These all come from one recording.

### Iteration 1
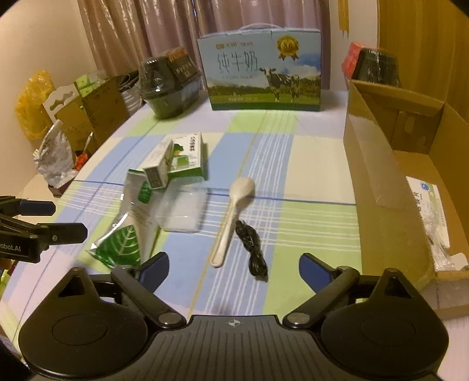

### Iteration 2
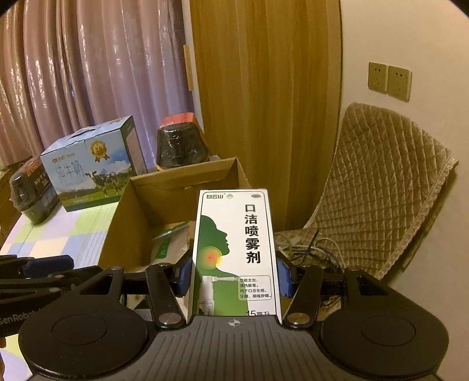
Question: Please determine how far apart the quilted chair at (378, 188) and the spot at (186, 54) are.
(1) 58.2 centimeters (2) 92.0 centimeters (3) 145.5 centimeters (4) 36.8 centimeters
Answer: 2

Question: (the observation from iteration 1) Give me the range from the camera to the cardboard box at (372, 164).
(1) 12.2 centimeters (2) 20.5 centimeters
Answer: 2

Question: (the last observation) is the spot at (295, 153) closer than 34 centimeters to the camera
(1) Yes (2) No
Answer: 2

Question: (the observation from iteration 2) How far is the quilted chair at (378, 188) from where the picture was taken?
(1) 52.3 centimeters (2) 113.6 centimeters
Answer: 1

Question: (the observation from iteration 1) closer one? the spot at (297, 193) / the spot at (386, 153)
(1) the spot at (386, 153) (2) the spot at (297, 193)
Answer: 1

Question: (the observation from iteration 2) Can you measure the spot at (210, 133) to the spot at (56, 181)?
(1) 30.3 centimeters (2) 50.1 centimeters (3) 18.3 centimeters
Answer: 2

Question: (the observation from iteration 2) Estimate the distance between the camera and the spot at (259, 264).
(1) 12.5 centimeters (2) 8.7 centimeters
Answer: 1

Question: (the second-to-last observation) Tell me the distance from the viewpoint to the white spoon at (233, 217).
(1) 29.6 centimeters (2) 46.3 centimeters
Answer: 1

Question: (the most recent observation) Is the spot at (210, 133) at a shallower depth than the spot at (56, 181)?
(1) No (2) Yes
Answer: 1

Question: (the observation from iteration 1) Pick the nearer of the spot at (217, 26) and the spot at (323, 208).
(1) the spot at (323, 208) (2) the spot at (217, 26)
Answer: 1

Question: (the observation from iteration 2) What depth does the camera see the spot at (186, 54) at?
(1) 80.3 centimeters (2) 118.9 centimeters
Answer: 1

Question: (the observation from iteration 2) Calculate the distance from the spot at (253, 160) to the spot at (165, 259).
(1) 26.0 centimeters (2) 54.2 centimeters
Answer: 2

